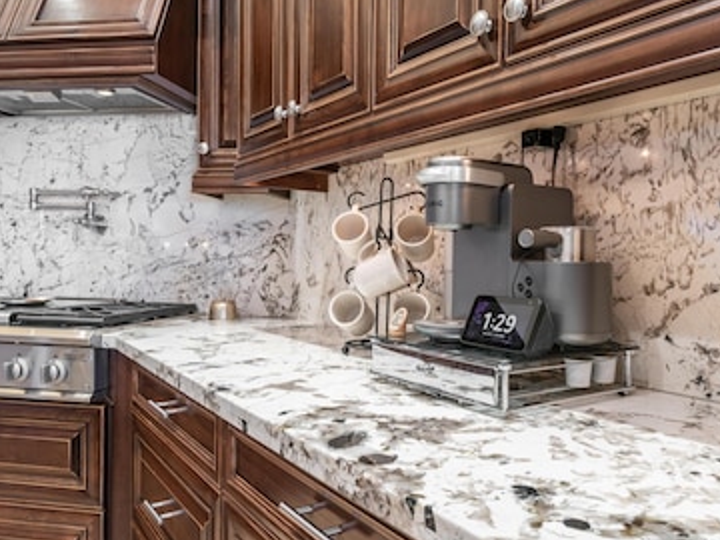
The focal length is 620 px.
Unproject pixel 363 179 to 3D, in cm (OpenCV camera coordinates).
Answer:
(1, -28, 193)

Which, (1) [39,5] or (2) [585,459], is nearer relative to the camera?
(2) [585,459]

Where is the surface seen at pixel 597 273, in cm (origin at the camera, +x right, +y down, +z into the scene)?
(37, 0, 95)

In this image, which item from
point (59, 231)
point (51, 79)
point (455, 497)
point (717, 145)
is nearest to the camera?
point (455, 497)

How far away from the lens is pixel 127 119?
8.49 ft

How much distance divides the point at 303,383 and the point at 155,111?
5.84 ft

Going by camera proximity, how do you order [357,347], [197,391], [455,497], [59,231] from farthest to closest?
[59,231] → [357,347] → [197,391] → [455,497]

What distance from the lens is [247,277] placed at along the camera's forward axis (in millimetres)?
2488

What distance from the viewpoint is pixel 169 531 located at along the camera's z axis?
1459 millimetres

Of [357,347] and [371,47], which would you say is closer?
[371,47]

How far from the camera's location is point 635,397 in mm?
959

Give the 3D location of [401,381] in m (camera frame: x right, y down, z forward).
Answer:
(0.07, 0.19, 1.04)

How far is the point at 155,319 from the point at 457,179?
58.8 inches

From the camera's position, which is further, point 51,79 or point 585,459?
point 51,79

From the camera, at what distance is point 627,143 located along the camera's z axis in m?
1.08

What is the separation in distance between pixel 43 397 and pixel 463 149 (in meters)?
1.37

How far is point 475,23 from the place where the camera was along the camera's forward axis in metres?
0.89

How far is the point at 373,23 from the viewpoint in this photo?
118cm

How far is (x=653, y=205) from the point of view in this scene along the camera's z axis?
103 cm

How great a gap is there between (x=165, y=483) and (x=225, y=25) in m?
1.53

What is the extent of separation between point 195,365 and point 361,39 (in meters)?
0.74

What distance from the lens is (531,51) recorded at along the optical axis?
0.82m

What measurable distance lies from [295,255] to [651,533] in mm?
2022
